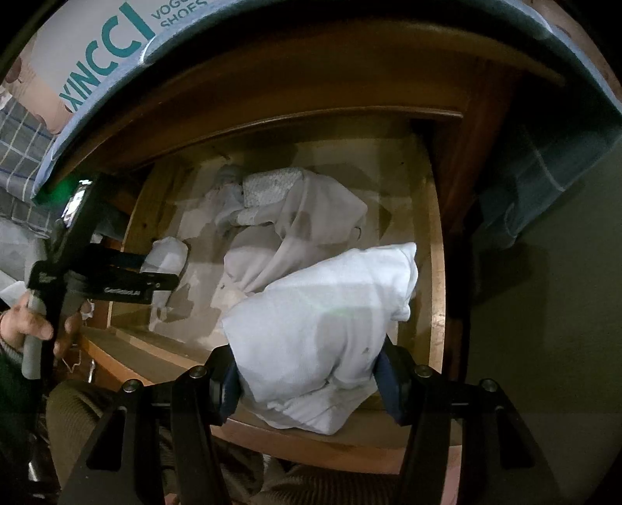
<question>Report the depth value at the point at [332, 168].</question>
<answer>28.0 cm</answer>
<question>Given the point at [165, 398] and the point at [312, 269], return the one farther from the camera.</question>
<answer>The point at [312, 269]</answer>
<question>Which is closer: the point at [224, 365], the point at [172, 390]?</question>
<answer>The point at [172, 390]</answer>
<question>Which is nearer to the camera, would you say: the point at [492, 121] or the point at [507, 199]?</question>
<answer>The point at [492, 121]</answer>
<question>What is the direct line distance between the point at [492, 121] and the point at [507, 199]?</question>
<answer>6.3 cm</answer>
